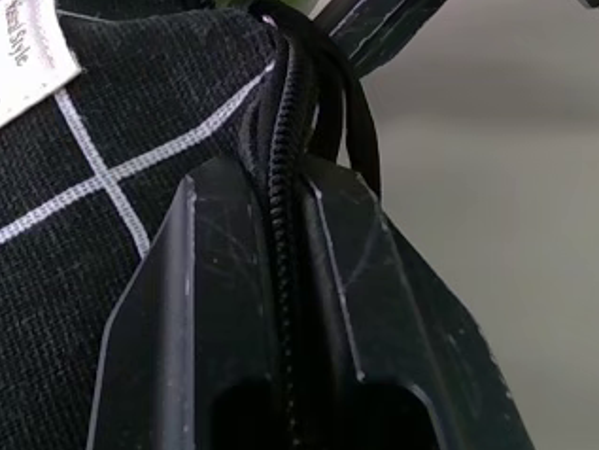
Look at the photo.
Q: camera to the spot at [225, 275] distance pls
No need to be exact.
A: The spot at [225, 275] is at a depth of 7cm.
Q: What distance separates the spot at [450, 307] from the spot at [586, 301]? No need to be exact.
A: The spot at [450, 307] and the spot at [586, 301] sit about 8cm from each other.
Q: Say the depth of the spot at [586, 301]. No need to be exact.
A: Looking through the camera, the spot at [586, 301] is about 14cm away.
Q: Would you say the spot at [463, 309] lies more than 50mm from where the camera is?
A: Yes.
